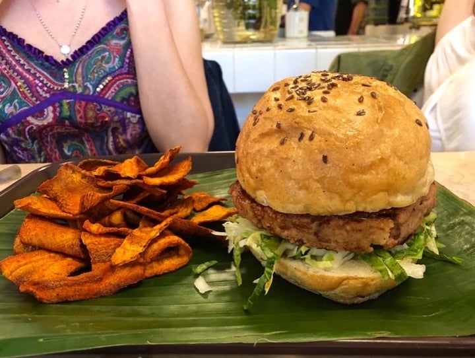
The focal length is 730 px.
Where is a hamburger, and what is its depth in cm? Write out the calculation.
Pixel: (334, 186)
Edge pixels: (324, 71), (346, 303)
Size in pixels = √((346 − 324)² + (303 − 71)²) = 233 px
Real size ≈ 12.4 cm
Distance from the camera = focal length × real size / size in pixels = 730 × 12.4 / 233 = 38.8 cm
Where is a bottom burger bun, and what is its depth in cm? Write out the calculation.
Pixel: (334, 279)
Edge pixels: (253, 254), (395, 286)
Size in pixels = √((395 − 253)² + (286 − 254)²) = 146 px
Real size ≈ 7.8 cm
Distance from the camera = focal length × real size / size in pixels = 730 × 7.8 / 146 = 39.0 cm
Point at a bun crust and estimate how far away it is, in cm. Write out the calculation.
Pixel: (334, 147)
Edge pixels: (237, 145), (429, 147)
Size in pixels = √((429 − 237)² + (147 − 145)²) = 192 px
Real size ≈ 10.0 cm
Distance from the camera = focal length × real size / size in pixels = 730 × 10.0 / 192 = 38.0 cm
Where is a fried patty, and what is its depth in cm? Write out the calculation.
Pixel: (338, 225)
Edge pixels: (239, 213), (417, 227)
Size in pixels = √((417 − 239)² + (227 − 213)²) = 179 px
Real size ≈ 9.5 cm
Distance from the camera = focal length × real size / size in pixels = 730 × 9.5 / 179 = 38.7 cm
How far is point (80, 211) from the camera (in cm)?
42.6
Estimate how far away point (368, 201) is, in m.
0.374
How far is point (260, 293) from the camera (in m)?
0.397
